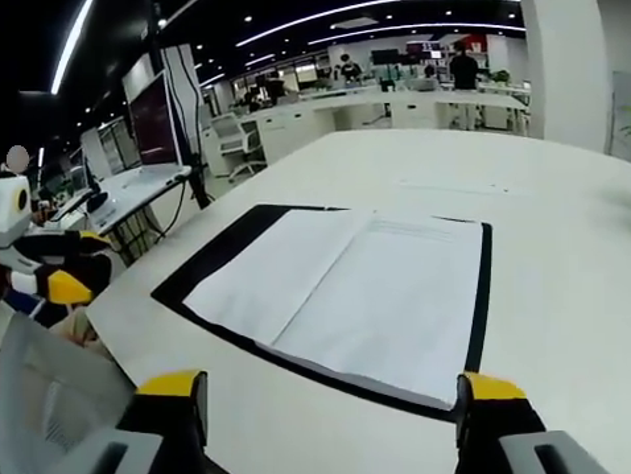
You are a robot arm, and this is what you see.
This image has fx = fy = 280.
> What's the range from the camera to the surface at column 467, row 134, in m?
about 0.87 meters
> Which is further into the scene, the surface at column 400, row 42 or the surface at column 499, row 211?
the surface at column 400, row 42
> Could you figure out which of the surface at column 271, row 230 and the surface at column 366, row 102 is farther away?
the surface at column 366, row 102
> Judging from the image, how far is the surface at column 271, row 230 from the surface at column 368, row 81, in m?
about 5.66 meters
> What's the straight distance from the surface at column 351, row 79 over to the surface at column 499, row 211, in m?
about 5.65 meters
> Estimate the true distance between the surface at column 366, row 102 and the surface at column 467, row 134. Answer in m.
about 1.74 meters
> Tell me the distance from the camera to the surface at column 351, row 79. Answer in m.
about 5.05 meters
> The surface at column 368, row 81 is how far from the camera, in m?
about 5.03 meters
